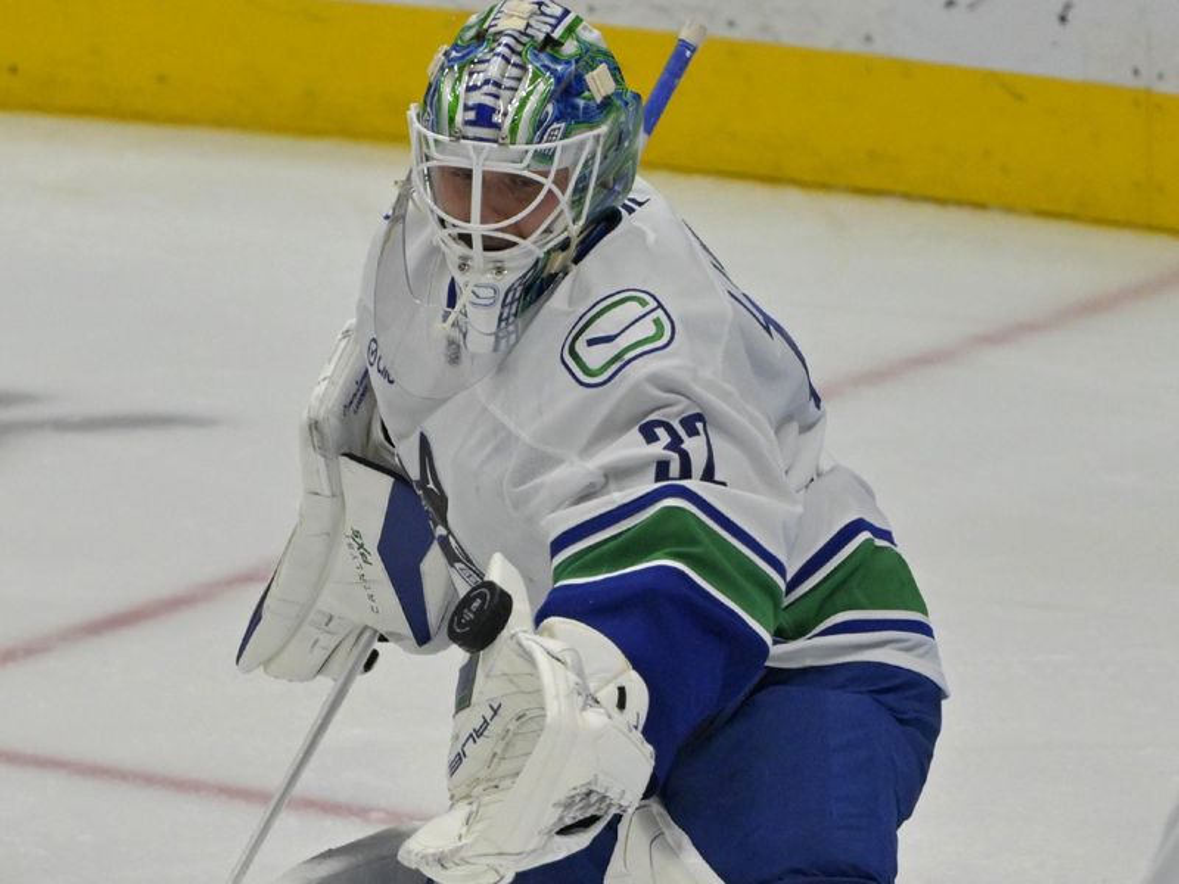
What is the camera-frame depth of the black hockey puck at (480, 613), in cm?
1391.7
